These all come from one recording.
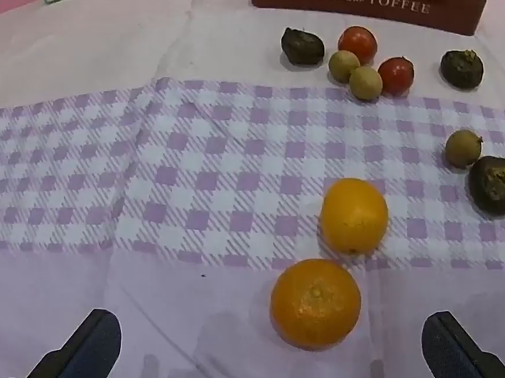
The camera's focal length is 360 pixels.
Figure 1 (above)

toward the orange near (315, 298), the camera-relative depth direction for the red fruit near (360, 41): closer
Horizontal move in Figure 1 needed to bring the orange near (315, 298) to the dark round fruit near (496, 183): right.
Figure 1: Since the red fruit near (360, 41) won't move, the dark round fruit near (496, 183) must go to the left in the image to meet it.
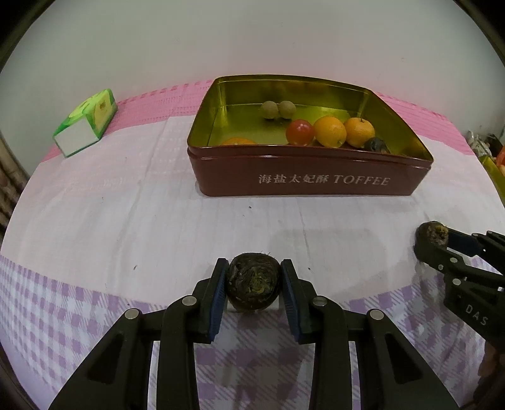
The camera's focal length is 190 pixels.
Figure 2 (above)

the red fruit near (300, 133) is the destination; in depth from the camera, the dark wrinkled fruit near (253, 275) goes farther
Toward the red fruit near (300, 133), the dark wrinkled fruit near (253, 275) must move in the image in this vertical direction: up.
